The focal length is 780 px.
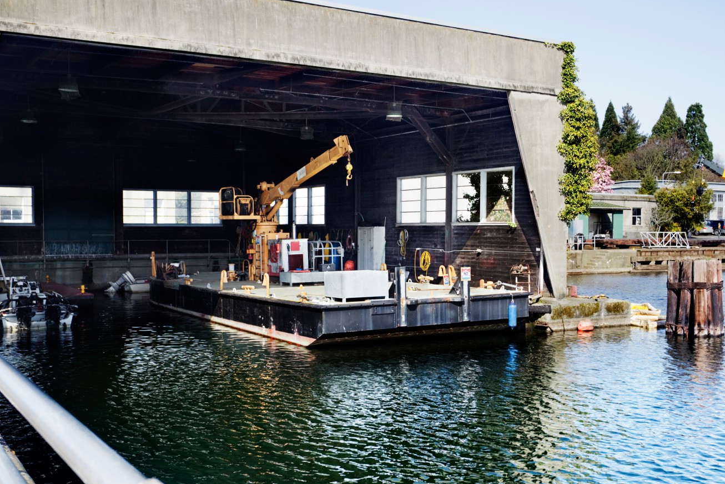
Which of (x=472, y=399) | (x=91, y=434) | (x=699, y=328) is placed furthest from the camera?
(x=699, y=328)

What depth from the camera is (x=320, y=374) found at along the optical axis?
1689 cm

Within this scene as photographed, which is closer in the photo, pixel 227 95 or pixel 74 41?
pixel 74 41

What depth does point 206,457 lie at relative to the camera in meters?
11.2

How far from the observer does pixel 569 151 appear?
23.9 metres

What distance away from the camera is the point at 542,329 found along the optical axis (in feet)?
75.8

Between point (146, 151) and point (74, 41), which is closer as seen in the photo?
point (74, 41)

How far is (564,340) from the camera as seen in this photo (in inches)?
864

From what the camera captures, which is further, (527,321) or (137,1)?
(527,321)

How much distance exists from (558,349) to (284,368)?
295 inches

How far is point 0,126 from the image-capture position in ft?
108

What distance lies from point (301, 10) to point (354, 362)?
8.61 m

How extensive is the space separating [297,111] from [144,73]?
233 inches

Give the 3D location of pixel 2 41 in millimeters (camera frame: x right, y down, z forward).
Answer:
(-7551, -4206, 17370)

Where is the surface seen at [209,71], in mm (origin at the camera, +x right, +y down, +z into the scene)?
(-4157, -4648, 21977)

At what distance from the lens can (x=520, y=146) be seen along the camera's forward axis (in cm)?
2330

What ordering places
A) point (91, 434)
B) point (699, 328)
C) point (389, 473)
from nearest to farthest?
point (91, 434)
point (389, 473)
point (699, 328)

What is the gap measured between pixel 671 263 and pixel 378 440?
14.4 metres

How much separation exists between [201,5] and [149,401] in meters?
9.04

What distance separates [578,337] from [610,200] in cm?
4087

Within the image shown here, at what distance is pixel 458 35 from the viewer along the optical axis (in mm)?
22014

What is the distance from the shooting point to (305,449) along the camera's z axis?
11.7m

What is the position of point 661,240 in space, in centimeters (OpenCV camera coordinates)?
(2186, -10, 5560)
